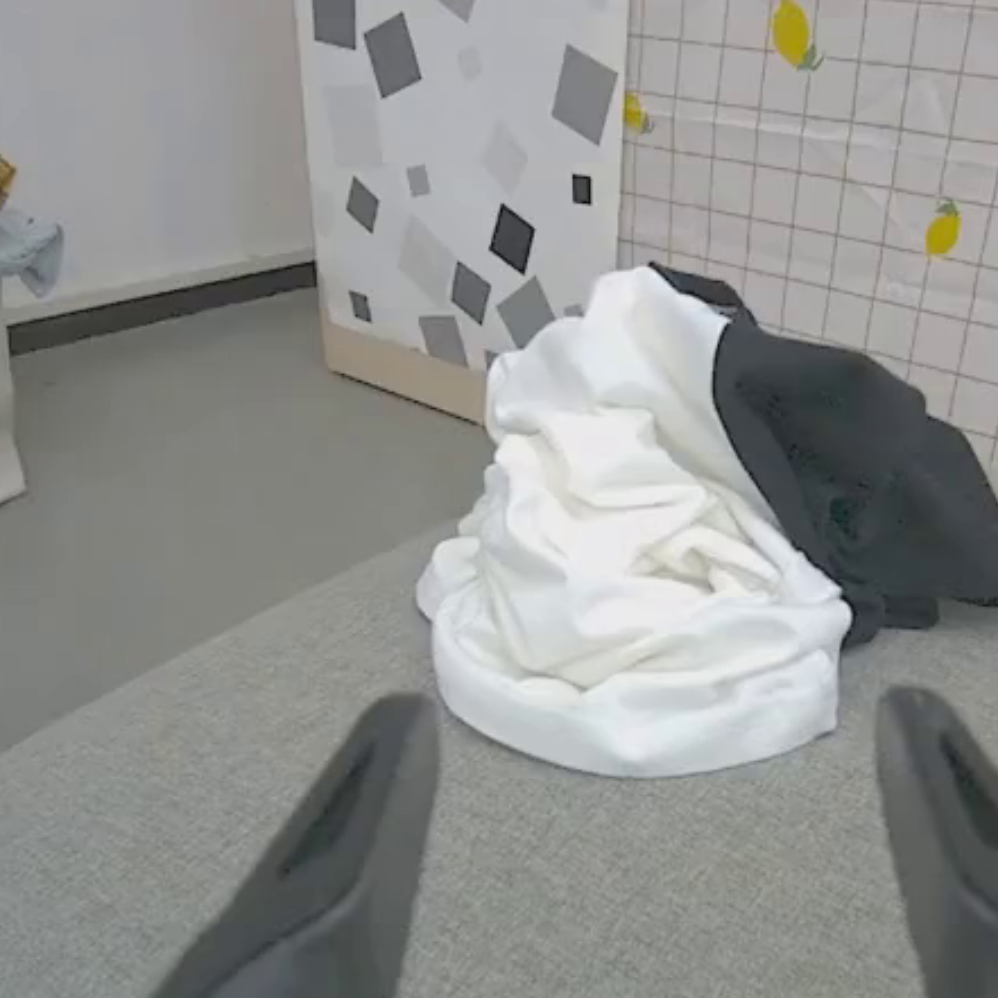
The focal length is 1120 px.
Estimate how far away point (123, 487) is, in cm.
131.9
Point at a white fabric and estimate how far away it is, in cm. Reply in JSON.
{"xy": [643, 623], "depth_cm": 33.6}
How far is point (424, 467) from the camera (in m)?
1.380
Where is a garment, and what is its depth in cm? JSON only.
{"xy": [863, 469], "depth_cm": 37.5}
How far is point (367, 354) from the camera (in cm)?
152.6
